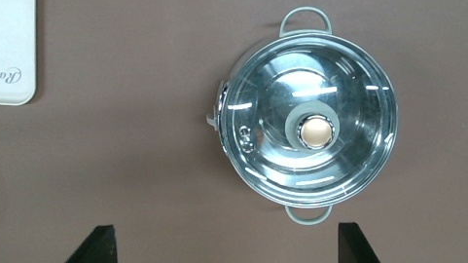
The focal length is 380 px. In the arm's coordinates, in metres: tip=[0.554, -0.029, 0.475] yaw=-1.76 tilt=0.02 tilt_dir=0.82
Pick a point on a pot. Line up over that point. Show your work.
Pot: at (305, 116)
Where the gripper would land: (246, 103)
Error right in the picture ≈ 0.075 m
Error up in the picture ≈ -0.003 m
Picture right, in the arm's axes = (cos(yaw), sin(yaw)) = (cos(-1.76), sin(-1.76)) = (-0.188, -0.982)
Picture up, in the arm's axes = (-sin(yaw), cos(yaw)) = (0.982, -0.188)
Move = error right · picture right + error up · picture up = 0.075 · (-0.188, -0.982) + (-0.003) · (0.982, -0.188) = (-0.017, -0.073) m
Target = tip + move = (0.554, -0.029) + (-0.017, -0.073) = (0.537, -0.102) m
Distance to move = √((-0.017)² + (-0.073)²) = 0.075 m
Lined up before moving (within 0.02 m)? 0.075 ≥ 0.02, so no
